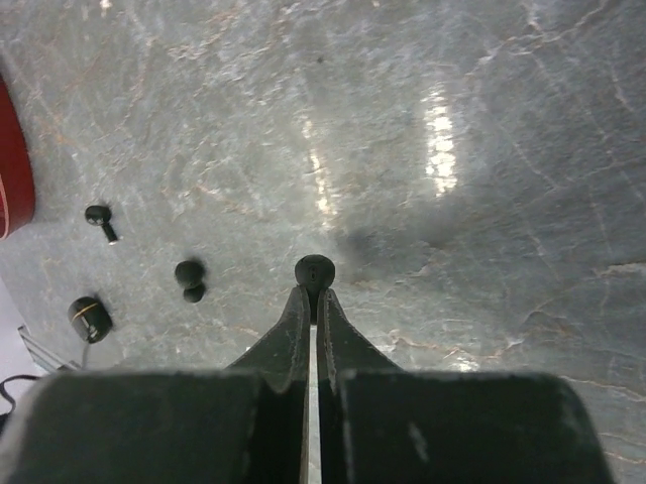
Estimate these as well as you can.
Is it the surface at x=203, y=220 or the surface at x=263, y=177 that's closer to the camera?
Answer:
The surface at x=263, y=177
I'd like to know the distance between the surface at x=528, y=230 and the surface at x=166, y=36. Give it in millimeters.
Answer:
173 millimeters
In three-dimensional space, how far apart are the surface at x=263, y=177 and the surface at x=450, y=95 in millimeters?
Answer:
89 millimeters
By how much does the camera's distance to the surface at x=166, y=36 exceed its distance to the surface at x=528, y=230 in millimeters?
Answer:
63 millimeters
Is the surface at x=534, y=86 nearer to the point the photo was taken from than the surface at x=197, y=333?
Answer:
Yes
